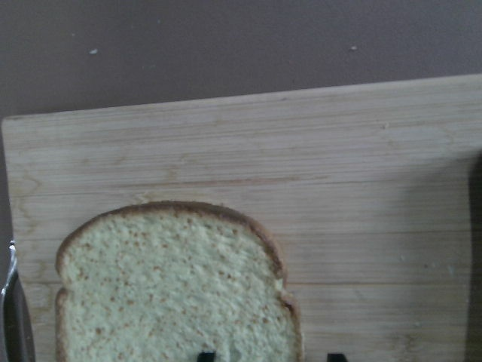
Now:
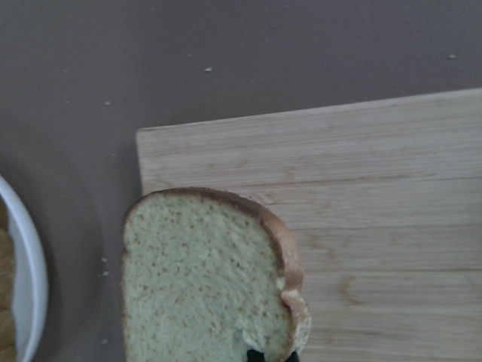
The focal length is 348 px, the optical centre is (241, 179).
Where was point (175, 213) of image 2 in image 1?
moved
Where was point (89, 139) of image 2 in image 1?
out of view
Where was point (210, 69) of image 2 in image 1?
[95, 51]
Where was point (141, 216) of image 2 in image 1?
moved
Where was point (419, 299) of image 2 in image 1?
[308, 315]
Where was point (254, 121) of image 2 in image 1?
[134, 112]
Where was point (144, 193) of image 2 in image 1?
[10, 192]
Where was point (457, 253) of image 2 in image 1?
[348, 265]
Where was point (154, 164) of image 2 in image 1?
[21, 158]
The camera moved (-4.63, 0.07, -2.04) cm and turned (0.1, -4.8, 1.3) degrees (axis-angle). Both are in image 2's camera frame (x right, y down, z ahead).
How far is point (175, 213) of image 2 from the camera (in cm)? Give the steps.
Match in image 1: it moved, so can't triangulate
Depth: about 13.3 cm
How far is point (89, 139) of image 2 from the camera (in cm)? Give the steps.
Match in image 1: out of view, so can't triangulate
Depth: about 23.7 cm
